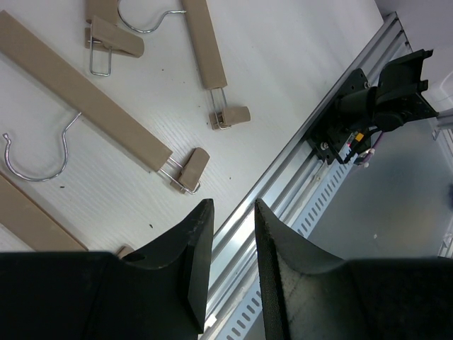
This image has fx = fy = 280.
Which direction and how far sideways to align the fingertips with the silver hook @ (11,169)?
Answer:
left: 190 millimetres
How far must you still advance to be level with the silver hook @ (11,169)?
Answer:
69 millimetres
